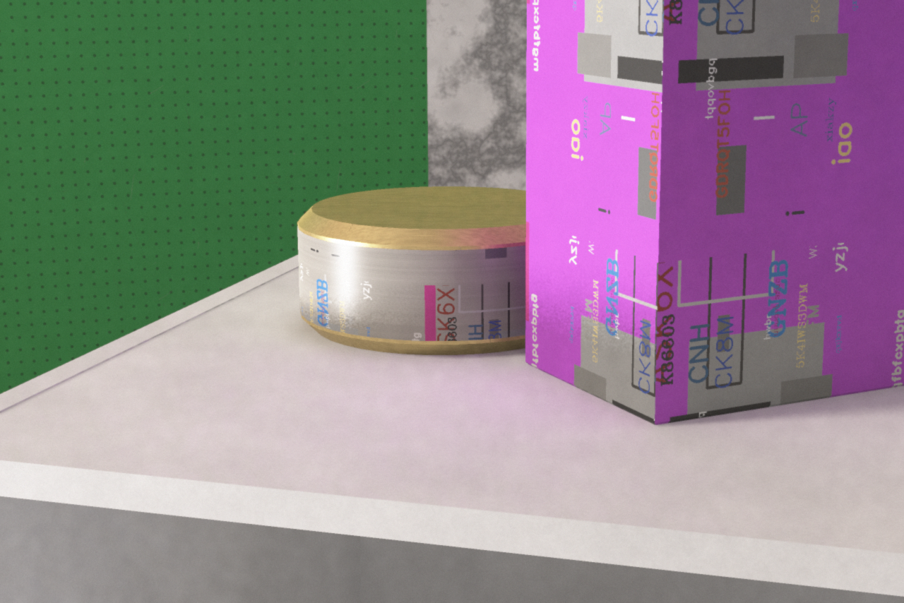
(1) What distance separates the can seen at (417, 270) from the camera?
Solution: 432 millimetres
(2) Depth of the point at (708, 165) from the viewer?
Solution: 367 millimetres
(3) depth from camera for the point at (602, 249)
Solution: 388 millimetres
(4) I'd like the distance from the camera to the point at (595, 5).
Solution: 380 millimetres
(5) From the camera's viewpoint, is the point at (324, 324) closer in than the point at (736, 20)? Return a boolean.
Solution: False
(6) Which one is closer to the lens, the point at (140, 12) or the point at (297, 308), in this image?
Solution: The point at (297, 308)
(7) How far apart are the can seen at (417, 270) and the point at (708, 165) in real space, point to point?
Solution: 96 millimetres
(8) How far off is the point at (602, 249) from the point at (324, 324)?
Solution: 98 millimetres
